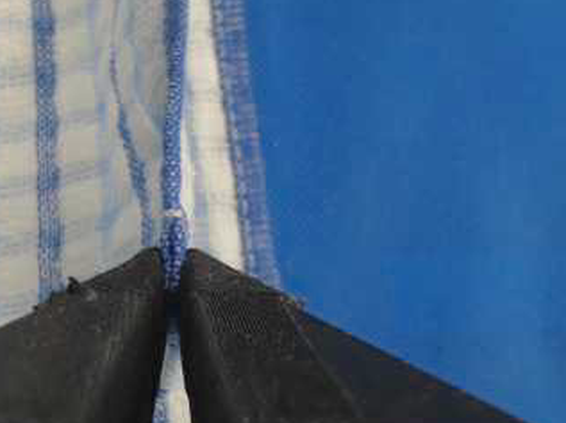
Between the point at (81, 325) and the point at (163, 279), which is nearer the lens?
the point at (81, 325)

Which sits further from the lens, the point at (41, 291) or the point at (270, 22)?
the point at (270, 22)

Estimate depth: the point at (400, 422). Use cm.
9.3 cm

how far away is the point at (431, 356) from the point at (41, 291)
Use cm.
8.8 cm

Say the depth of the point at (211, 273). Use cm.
14.7 cm

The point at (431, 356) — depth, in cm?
25.8 cm

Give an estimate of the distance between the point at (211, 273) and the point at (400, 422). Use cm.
5.8 cm

